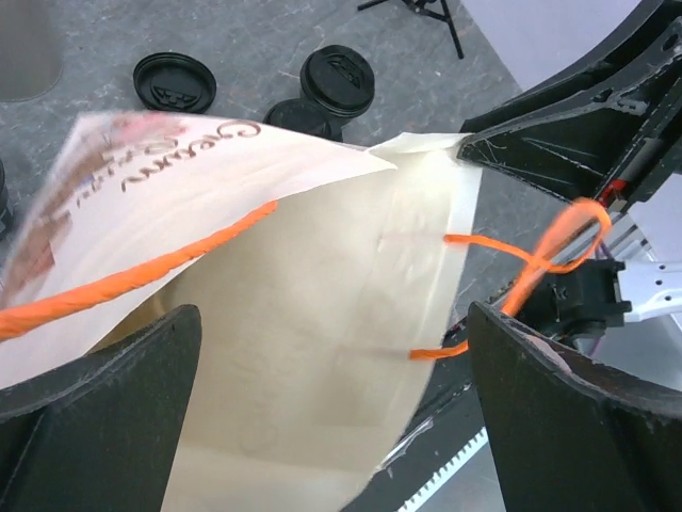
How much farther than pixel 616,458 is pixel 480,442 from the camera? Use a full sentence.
Pixel 480,442 is more remote from the camera than pixel 616,458 by 49.1 centimeters.

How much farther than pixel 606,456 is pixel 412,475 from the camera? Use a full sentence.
Pixel 412,475 is more remote from the camera than pixel 606,456 by 44.5 centimeters.

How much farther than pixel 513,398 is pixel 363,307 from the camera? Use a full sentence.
Pixel 363,307 is more remote from the camera than pixel 513,398 by 12.0 centimeters.

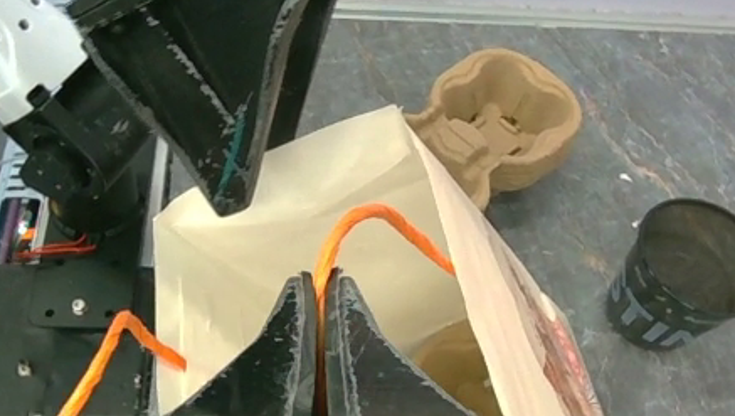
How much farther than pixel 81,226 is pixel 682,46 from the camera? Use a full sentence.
Pixel 682,46 is more remote from the camera than pixel 81,226 by 23.5 centimeters.

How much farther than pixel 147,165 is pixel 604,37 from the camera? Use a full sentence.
Pixel 604,37 is more remote from the camera than pixel 147,165 by 16.3 centimeters.

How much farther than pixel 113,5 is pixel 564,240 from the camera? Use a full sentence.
Pixel 564,240 is more remote from the camera than pixel 113,5 by 38.3 centimeters.

